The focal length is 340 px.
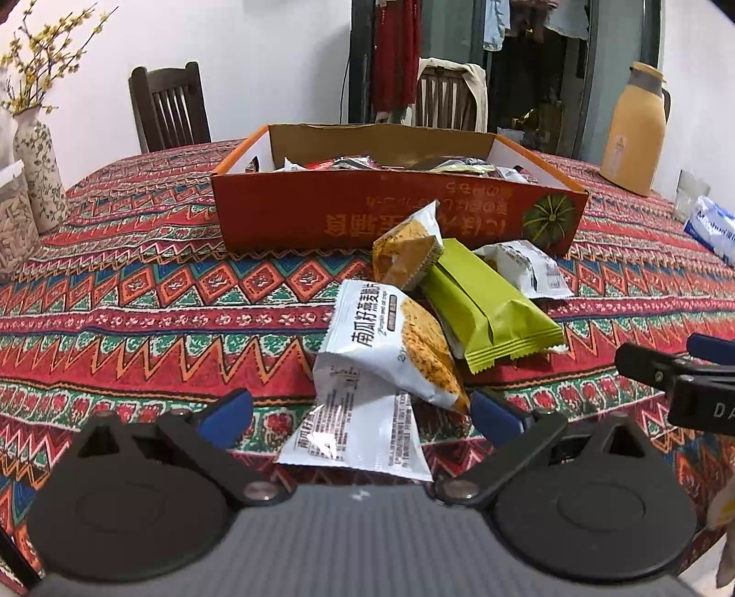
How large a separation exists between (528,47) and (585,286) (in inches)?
157.79

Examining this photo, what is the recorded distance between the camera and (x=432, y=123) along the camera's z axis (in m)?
1.538

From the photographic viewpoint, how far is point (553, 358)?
19.8 cm

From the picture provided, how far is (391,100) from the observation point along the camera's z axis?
1404mm

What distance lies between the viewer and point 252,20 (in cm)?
131.5

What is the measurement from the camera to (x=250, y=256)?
28.0 cm

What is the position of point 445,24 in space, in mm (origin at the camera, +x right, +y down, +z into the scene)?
(506, -1716, 1520)

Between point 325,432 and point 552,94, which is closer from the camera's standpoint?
point 325,432

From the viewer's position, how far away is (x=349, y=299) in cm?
16.9

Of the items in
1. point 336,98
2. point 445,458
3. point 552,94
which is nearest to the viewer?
point 445,458

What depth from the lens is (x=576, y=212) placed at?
0.886 feet

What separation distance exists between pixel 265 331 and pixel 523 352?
0.153 metres

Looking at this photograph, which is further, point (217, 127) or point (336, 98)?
point (336, 98)

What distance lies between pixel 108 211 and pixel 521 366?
517 mm

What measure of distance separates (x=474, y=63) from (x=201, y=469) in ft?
7.634

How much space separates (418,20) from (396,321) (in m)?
1.650

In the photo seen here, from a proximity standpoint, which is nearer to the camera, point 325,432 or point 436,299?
point 325,432

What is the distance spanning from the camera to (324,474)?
0.462ft

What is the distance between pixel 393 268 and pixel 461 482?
0.171 m

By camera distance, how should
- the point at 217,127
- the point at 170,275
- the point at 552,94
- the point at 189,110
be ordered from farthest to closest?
the point at 552,94, the point at 217,127, the point at 189,110, the point at 170,275

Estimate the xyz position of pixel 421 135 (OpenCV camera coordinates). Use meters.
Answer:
(0.083, -0.239, 0.432)

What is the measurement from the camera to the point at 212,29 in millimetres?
1002

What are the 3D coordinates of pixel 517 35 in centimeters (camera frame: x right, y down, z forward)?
(156.9, -274.6, 239.7)
